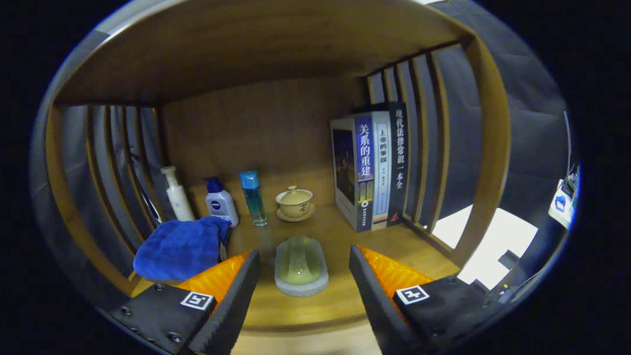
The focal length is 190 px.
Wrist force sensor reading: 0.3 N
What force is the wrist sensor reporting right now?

0.3 N

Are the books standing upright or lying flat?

Standing upright

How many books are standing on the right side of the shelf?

Three books

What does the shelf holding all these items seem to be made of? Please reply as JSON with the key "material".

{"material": "wood"}

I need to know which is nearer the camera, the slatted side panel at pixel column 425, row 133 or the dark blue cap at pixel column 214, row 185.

The slatted side panel.

